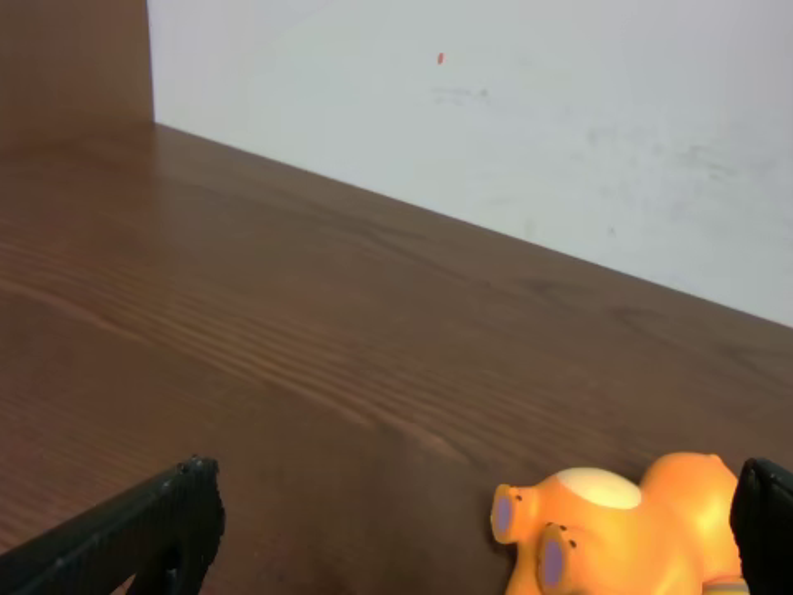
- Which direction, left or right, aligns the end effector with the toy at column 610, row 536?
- right
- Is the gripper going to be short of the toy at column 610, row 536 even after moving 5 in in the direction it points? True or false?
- false
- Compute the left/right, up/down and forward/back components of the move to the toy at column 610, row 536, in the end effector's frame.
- right 2.3 in / down 4.3 in / forward 3.2 in
